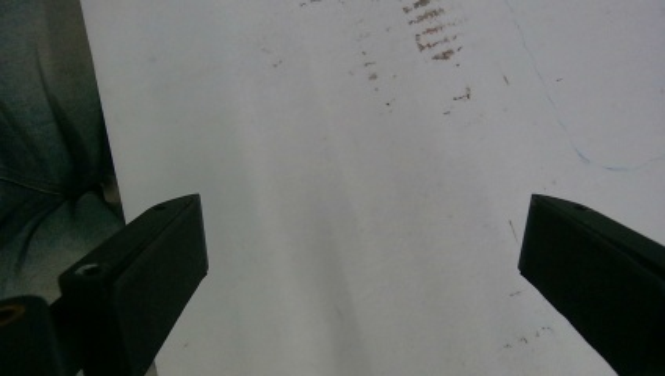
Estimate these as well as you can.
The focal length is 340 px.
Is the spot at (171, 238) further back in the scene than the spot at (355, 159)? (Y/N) N
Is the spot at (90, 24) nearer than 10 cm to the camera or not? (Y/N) N
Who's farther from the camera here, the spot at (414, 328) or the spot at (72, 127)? the spot at (72, 127)
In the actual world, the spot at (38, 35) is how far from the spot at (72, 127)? 9.5 cm
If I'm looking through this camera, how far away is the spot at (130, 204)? 21.9 cm
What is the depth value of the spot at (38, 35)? 34.6 cm
